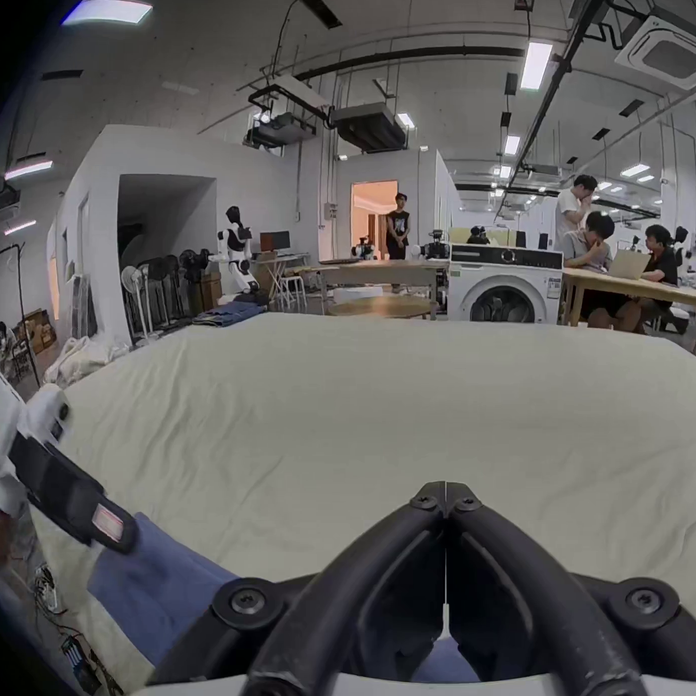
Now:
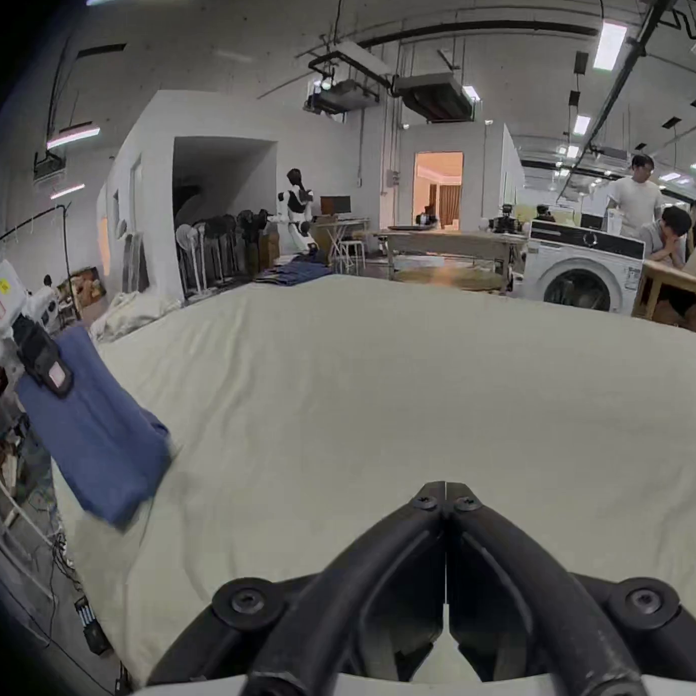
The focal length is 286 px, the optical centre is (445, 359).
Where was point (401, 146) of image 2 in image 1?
[338, 177]
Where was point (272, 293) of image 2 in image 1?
[209, 335]
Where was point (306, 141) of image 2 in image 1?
[245, 176]
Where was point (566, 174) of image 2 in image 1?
[501, 194]
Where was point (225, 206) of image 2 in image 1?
[167, 247]
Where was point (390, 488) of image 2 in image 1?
[292, 492]
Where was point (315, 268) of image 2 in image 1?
[249, 308]
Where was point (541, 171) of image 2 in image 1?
[477, 193]
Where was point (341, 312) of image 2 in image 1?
[268, 350]
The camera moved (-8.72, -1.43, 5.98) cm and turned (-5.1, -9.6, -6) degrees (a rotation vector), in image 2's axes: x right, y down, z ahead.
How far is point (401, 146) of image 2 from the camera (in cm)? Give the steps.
Same point in image 1: (338, 177)
Lens distortion: too large to triangulate
Estimated depth ≈ 531.2 cm
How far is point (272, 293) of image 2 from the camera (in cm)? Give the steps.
Same point in image 1: (209, 335)
Lens distortion: too large to triangulate
Estimated depth ≈ 83.0 cm
